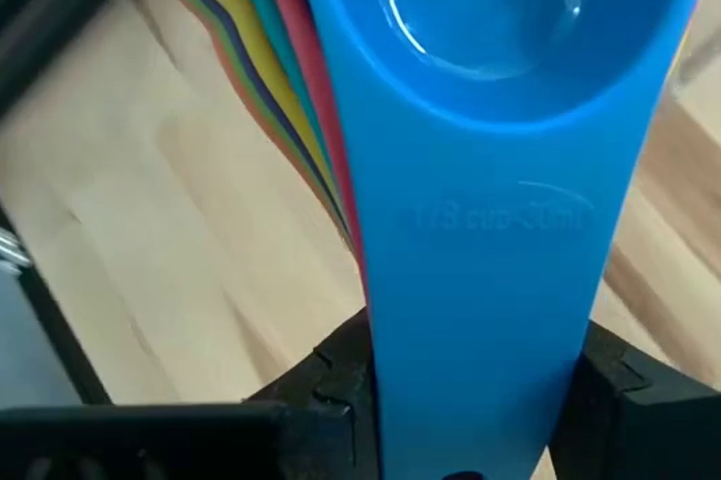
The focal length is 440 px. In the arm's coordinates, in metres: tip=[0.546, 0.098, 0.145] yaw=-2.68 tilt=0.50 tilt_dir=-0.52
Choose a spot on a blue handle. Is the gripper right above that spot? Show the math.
Blue handle: at (494, 131)
Going straight down, the gripper lands at: (459, 311)
Error right in the image ≈ 0.015 m
Error up in the image ≈ 0.030 m
Image right, in the arm's axes = (cos(yaw), sin(yaw)) = (cos(-2.68), sin(-2.68)) = (-0.895, -0.445)
Image up, in the arm's axes = (-sin(yaw), cos(yaw)) = (0.445, -0.895)
Move = error right × image right + error up × image up = 0.015 × (-0.895, -0.445) + 0.030 × (0.445, -0.895) = (0.000, -0.034) m
New position = tip + move = (0.546, 0.098) + (0.000, -0.034) = (0.546, 0.064) m
Length of the move = √(0.000² + (-0.034)²) = 0.034 m
Lined up (within 0.02 m)? 0.034 ≥ 0.02, so no
